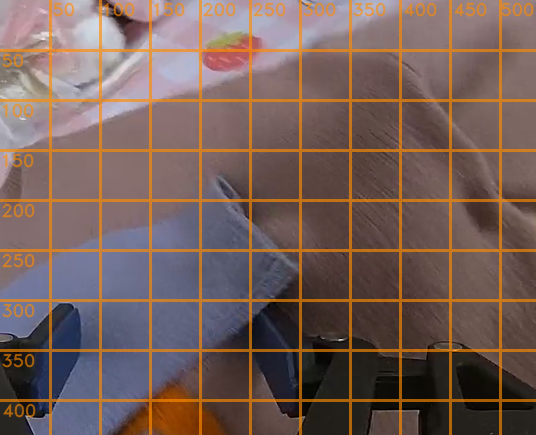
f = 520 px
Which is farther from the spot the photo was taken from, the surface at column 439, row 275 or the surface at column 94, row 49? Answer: surface at column 94, row 49
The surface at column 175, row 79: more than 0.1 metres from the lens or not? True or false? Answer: true
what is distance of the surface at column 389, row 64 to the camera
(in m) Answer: 0.166
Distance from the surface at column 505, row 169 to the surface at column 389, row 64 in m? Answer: 0.068
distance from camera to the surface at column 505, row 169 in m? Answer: 0.193
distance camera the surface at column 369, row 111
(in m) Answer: 0.167
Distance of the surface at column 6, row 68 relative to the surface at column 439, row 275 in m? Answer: 0.253
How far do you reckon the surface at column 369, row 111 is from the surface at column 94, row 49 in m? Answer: 0.203
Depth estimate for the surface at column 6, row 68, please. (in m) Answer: 0.266
